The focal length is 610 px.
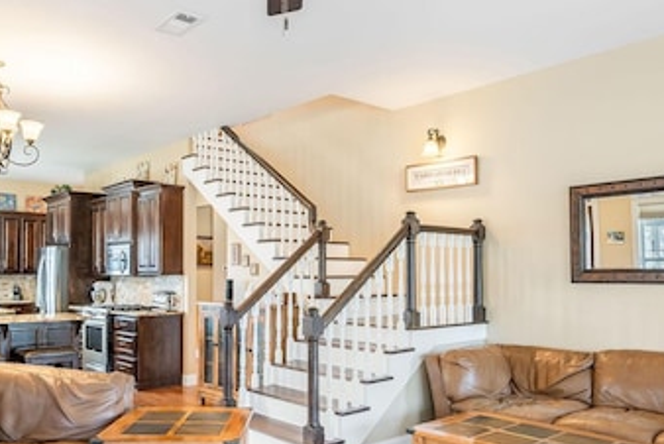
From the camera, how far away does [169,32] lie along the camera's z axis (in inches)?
160

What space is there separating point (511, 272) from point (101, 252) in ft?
18.6

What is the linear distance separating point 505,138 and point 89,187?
6.98 metres

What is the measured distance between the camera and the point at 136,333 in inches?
265

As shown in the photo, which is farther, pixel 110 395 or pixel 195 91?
pixel 195 91

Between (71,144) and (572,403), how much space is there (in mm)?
6258

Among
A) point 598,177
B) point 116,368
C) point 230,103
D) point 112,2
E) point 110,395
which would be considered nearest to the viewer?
point 110,395

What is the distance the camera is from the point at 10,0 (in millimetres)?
3454

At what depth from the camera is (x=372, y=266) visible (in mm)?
4530

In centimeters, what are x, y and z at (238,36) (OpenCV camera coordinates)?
(-65, -126, 419)

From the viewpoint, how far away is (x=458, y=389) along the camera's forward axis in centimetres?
429

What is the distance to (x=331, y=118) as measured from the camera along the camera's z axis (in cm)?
686

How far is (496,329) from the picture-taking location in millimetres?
5186

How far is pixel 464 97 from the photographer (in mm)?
5554

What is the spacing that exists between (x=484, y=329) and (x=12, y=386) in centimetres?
369

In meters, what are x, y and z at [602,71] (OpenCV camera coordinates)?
(1.96, -1.09, 4.72)

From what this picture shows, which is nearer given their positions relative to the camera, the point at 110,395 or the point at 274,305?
the point at 110,395

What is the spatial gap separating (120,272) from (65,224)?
130cm

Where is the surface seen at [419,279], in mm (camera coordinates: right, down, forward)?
(682, 473, 4914)

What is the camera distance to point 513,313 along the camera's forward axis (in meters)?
5.09

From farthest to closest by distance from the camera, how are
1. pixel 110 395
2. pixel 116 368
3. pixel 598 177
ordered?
pixel 116 368 → pixel 598 177 → pixel 110 395

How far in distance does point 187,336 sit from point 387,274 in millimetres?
3415

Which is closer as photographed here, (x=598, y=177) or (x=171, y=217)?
(x=598, y=177)
